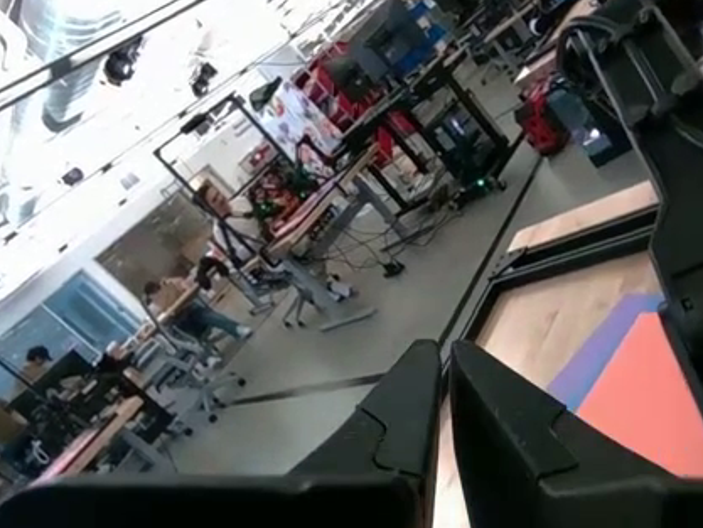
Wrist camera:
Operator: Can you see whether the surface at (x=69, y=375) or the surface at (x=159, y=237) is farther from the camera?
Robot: The surface at (x=159, y=237)
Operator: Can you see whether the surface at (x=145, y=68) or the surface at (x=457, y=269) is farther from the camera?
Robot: The surface at (x=145, y=68)
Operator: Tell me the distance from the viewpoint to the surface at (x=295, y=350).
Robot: 4.60 metres
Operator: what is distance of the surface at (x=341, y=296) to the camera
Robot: 4.66 metres
